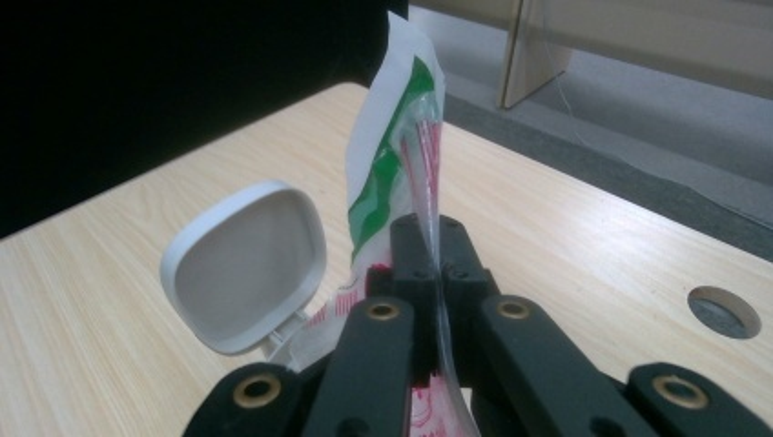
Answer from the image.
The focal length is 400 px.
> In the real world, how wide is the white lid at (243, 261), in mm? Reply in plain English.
The physical width of the white lid at (243, 261) comes out to 73 millimeters.
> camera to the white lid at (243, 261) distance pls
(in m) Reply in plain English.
Measured from the camera, the white lid at (243, 261) is 0.178 meters away.
